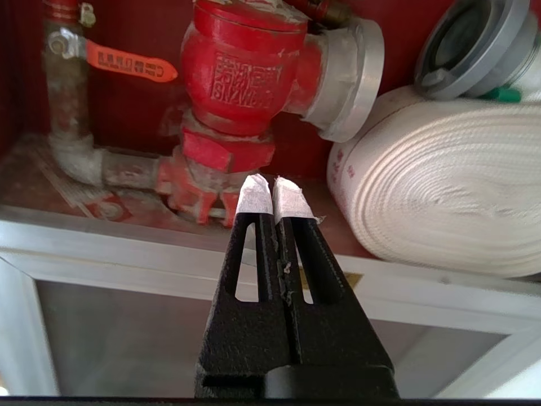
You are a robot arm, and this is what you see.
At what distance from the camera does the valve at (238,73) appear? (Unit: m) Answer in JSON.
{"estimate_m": 0.284}
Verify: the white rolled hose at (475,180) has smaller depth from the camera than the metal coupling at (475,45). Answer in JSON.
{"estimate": false}
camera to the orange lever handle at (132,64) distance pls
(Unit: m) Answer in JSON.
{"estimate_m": 0.281}
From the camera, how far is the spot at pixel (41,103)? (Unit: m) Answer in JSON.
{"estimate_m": 0.406}
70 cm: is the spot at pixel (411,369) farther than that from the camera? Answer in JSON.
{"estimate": false}
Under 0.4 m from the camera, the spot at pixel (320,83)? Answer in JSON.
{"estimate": true}
